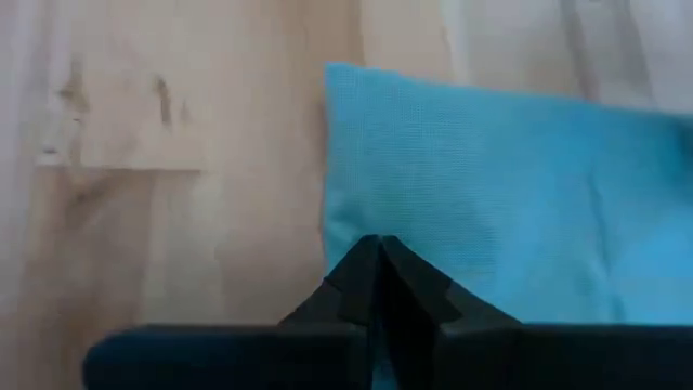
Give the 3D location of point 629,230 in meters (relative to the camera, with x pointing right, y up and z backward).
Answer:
(0.118, -0.014, -0.144)

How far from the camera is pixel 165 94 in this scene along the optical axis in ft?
0.336

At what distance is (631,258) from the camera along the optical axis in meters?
0.141

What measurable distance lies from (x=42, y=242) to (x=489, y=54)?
0.167m

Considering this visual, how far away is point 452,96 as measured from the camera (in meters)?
0.131

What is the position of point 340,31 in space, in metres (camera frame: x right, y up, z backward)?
(-0.001, 0.060, -0.127)

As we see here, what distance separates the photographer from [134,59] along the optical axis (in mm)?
102

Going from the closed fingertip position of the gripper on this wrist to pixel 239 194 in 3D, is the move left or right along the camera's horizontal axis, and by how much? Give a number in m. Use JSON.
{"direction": "left", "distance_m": 0.041}

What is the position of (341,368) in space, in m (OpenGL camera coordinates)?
(0.000, -0.017, -0.034)

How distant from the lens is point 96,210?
3.56 inches

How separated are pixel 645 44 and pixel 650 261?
12.4 cm

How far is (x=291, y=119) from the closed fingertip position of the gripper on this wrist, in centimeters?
5.1

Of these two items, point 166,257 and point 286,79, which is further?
point 286,79

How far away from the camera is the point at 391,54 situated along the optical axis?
0.133 meters

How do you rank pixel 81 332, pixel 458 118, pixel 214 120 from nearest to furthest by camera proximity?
pixel 81 332 → pixel 214 120 → pixel 458 118

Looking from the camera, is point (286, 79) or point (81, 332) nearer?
point (81, 332)

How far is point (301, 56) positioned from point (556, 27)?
0.131 m

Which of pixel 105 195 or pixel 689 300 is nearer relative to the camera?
pixel 105 195

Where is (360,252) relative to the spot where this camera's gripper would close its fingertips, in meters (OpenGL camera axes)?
(-0.007, 0.004, 0.020)

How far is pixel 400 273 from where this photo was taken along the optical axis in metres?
0.078

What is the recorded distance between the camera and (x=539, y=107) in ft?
0.473

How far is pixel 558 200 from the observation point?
5.39 inches

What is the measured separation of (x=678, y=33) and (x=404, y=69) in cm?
19.0

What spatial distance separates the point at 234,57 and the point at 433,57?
7.6 centimetres

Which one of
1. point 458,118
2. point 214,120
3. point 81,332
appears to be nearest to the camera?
point 81,332

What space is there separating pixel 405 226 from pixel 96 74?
0.101m

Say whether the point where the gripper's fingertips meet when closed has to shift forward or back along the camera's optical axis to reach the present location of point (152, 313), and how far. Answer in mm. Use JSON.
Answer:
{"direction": "back", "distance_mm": 20}
